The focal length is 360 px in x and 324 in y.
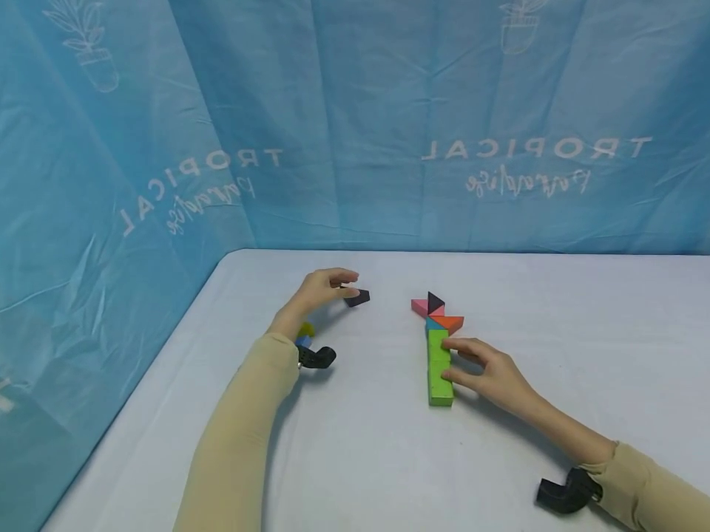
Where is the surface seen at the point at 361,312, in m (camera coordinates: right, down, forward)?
(0.012, 0.092, 0.633)

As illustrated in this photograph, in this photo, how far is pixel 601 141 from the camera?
579 millimetres

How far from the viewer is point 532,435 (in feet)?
1.461

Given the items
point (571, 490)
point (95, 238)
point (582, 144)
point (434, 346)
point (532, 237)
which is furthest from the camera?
point (532, 237)

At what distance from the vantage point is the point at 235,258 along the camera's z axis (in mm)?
780

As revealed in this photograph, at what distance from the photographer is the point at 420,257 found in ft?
2.561

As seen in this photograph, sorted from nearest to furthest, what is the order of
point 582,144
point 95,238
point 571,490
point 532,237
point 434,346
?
point 571,490 < point 95,238 < point 434,346 < point 582,144 < point 532,237

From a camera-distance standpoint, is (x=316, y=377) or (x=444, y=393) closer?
(x=444, y=393)

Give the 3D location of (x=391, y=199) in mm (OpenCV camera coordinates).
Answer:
(73, -146, 707)

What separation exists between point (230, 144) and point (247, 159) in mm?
39

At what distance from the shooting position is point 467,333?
1.875 feet

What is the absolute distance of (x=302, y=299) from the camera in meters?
0.535

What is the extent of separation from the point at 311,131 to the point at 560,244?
0.558 m

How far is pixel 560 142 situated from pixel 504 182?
112 millimetres

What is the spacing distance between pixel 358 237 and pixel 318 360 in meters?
0.353

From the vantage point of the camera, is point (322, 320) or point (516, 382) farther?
point (322, 320)

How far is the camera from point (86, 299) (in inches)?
17.09

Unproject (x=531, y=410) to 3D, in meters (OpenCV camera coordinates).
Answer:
(0.204, 0.188, 0.408)

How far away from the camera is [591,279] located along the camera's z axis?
65.7 centimetres

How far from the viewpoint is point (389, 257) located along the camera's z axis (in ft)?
2.528

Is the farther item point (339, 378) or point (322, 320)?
point (322, 320)

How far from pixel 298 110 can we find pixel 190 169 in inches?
8.61

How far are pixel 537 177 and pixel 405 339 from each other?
0.409 meters
